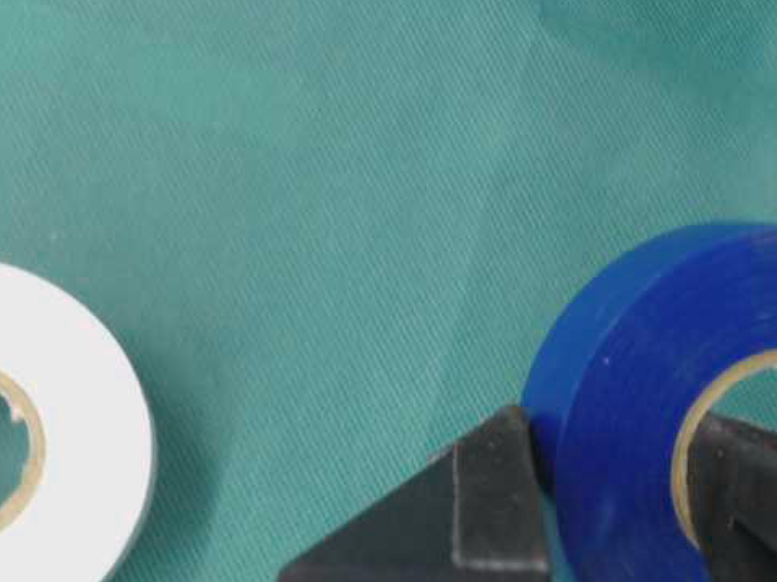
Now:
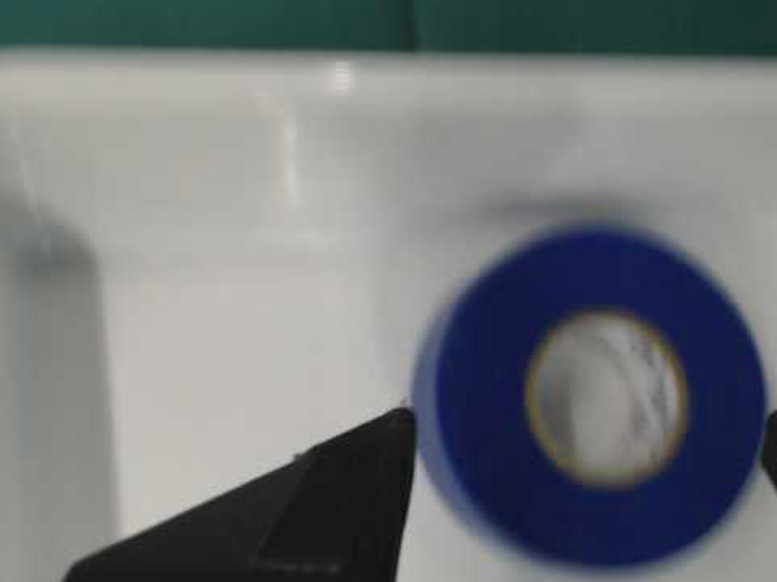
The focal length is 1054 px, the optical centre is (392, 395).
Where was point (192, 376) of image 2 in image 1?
out of view
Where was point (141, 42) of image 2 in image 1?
out of view
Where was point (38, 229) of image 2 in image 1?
out of view
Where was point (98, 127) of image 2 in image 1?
out of view
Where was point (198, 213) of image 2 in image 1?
out of view
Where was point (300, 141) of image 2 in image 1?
out of view
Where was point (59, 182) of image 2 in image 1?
out of view
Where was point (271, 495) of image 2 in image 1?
on the gripper
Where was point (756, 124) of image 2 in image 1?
out of view
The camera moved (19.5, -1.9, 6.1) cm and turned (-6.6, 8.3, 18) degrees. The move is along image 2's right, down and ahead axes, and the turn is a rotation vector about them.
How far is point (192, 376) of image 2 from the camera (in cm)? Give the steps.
Same point in image 1: out of view, so can't triangulate
Depth by eye ≈ 21.8 cm
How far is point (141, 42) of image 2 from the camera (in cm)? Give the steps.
Same point in image 1: out of view, so can't triangulate
Depth by eye ≈ 22.2 cm
